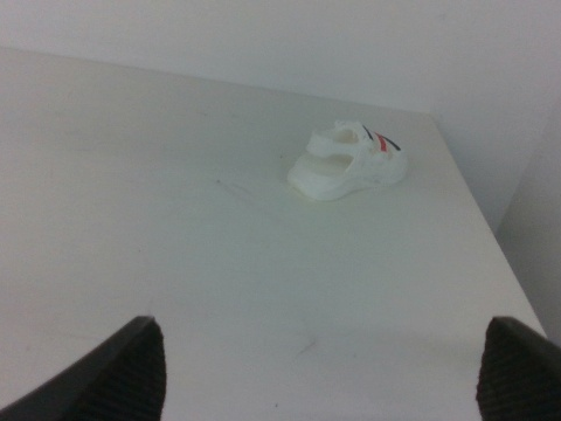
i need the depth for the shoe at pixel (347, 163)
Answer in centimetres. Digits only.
48
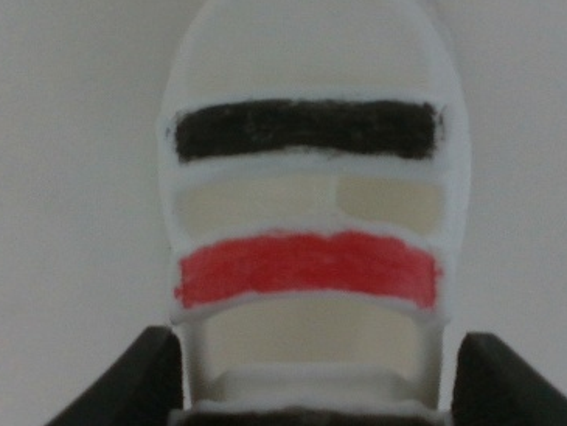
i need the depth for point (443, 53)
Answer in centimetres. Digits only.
16
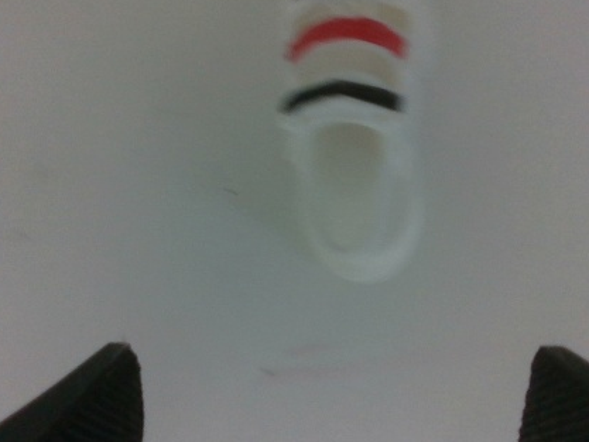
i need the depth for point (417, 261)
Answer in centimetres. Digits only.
27
